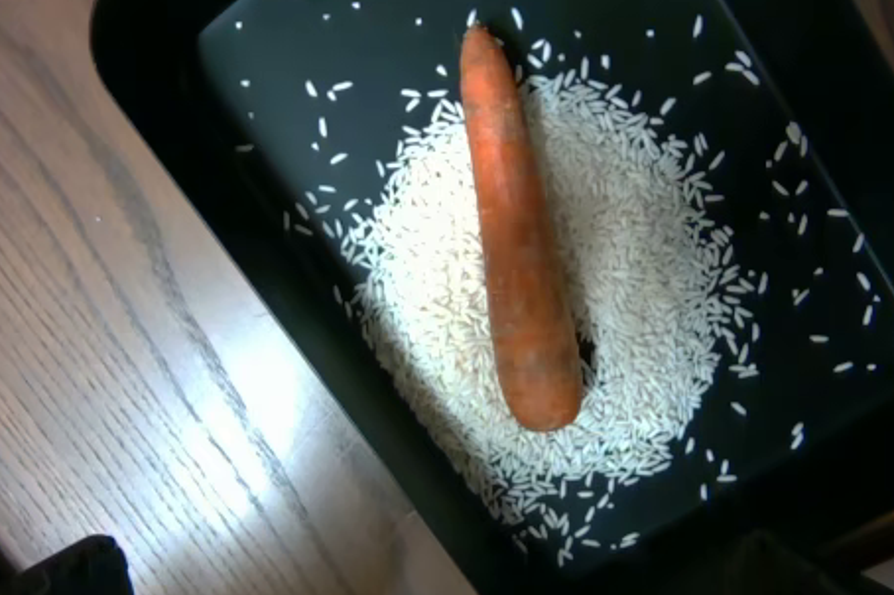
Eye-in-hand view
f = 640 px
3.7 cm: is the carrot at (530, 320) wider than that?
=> no
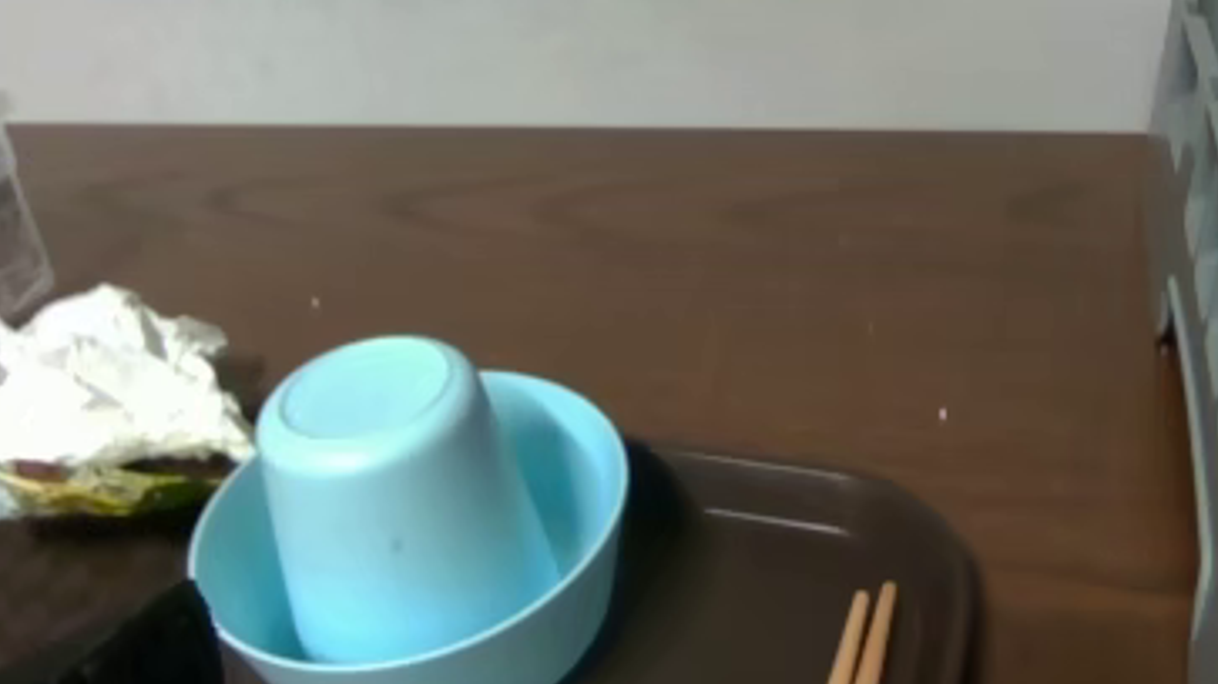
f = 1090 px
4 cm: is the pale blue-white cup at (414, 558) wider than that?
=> yes
